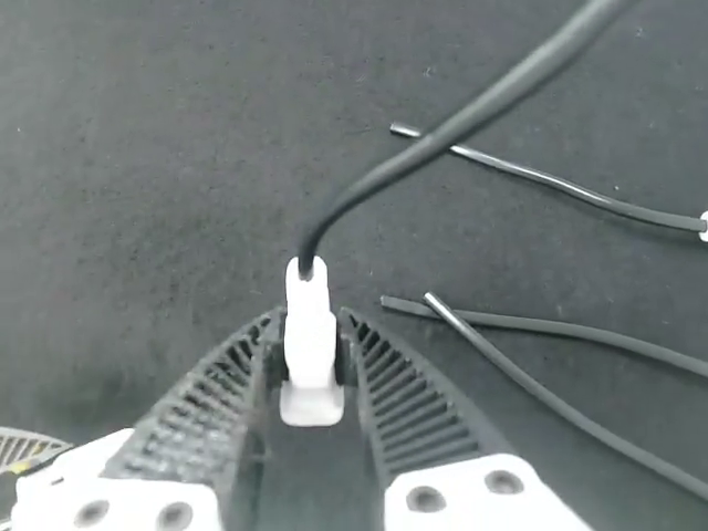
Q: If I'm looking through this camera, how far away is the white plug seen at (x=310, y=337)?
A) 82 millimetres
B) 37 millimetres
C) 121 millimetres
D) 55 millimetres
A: C
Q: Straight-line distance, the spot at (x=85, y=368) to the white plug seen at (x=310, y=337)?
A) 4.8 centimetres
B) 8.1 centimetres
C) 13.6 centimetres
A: C
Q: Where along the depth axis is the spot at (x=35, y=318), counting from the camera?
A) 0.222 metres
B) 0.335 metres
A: A
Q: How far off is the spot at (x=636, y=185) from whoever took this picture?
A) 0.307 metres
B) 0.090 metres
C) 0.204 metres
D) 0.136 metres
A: C
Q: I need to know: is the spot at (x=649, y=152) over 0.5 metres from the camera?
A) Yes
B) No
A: B
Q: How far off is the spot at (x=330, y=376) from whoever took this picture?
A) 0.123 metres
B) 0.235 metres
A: A
